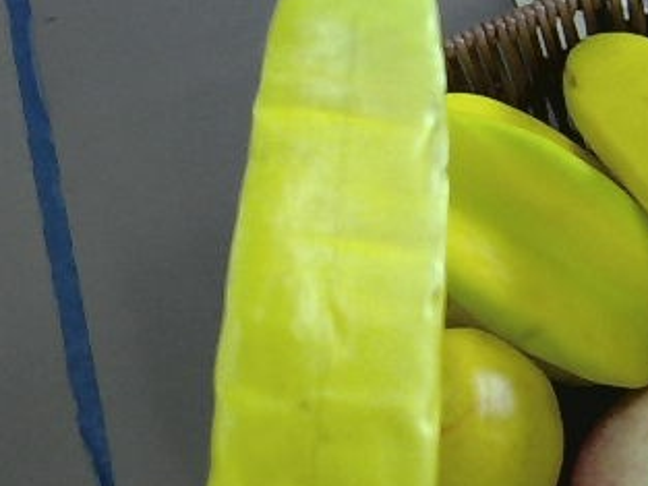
**Question:** Depth estimate for the surface at x=489, y=164, please. Answer in centimetres.
**Answer:** 26.1

**Question:** Between the surface at x=274, y=340 and the surface at x=96, y=17, which is at greater depth?
**Answer:** surface at x=96, y=17

**Question:** Roughly how much farther back than the surface at x=620, y=387 is the surface at x=73, y=135, in centimetres?
**Answer:** 7.7

**Question:** What's the distance from my viewpoint to the surface at x=123, y=44, in centimetres?
**Answer:** 35.1

**Question:** i need the depth for the surface at x=586, y=174
Answer in centimetres.
**Answer:** 26.0

